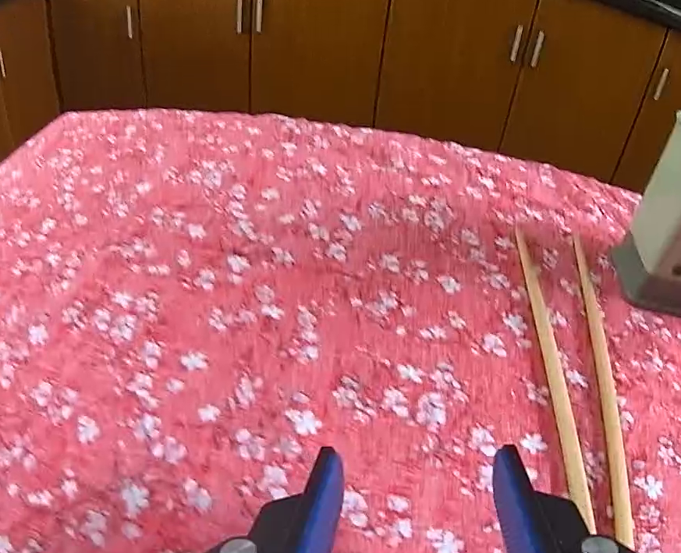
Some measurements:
[request] Give me the range from the camera to the spot at x=427, y=277.
A) 9.2 cm
B) 23.6 cm
C) 14.8 cm
D) 37.7 cm
[reply] B)
[request] Depth of the spot at x=572, y=148 from the viewer?
A) 252.7 cm
B) 125.0 cm
[reply] B)
[request] For this image, determine the depth of the spot at x=317, y=285.
A) 22.7 cm
B) 10.7 cm
[reply] A)
[request] Could you check if the spot at x=423, y=251 is closer to the camera than 40 cm?
A) Yes
B) No
[reply] A)
